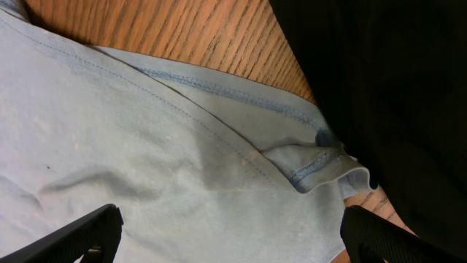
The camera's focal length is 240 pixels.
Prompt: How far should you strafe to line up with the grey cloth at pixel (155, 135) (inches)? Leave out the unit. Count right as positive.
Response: -2.2

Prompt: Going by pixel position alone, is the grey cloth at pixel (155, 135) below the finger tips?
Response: no

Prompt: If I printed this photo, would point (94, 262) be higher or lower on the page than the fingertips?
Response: lower

